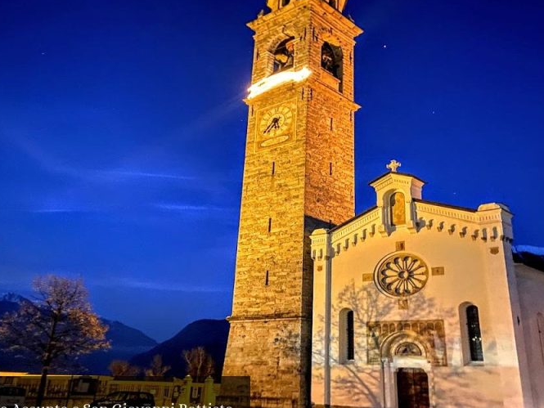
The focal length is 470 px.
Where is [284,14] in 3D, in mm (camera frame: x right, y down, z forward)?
(788, -11948, 29496)

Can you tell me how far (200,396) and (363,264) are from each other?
36.8 feet

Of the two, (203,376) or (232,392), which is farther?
(203,376)

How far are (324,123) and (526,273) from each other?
1297cm

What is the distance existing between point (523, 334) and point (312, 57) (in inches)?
714

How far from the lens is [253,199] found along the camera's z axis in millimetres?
25982

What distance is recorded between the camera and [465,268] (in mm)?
18491

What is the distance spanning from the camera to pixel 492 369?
16802 mm

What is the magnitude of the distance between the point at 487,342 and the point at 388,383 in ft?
14.0

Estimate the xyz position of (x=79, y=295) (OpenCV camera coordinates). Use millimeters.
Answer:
(-11303, 5387, 27657)

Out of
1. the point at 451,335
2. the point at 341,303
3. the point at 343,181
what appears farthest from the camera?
the point at 343,181

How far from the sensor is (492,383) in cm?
1668

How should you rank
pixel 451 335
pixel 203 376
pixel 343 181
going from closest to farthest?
pixel 451 335, pixel 343 181, pixel 203 376

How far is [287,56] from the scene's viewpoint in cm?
3003

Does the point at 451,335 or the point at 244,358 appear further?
the point at 244,358

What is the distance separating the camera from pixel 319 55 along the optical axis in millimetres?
28025

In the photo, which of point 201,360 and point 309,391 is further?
point 201,360

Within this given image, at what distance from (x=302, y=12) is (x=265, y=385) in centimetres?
2147

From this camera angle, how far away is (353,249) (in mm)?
21782

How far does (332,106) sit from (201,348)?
48054 mm

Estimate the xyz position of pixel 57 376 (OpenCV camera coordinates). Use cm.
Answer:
(-1249, 1006, 2740)

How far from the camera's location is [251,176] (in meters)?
26.6

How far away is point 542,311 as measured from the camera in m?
18.8
